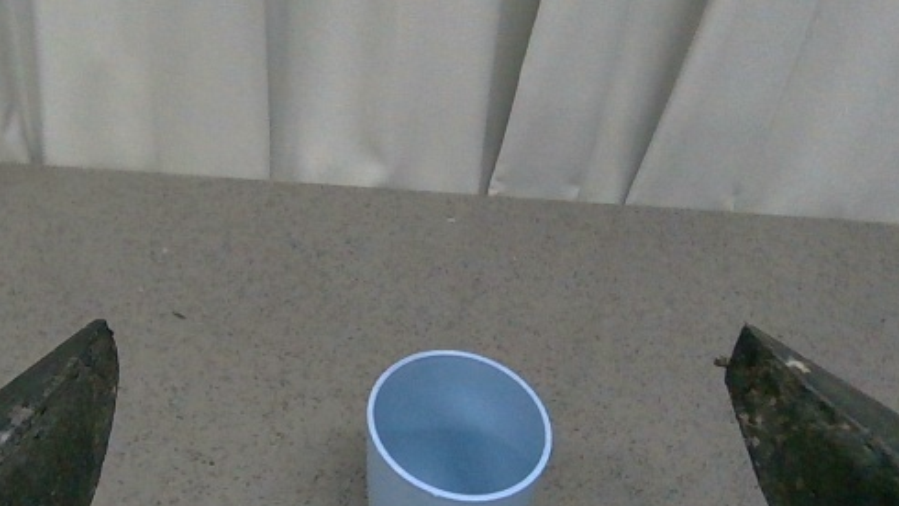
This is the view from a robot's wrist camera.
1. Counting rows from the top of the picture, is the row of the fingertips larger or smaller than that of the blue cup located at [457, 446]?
Smaller
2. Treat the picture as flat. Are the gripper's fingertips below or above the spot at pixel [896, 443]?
Above
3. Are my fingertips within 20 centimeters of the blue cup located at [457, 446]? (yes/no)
No
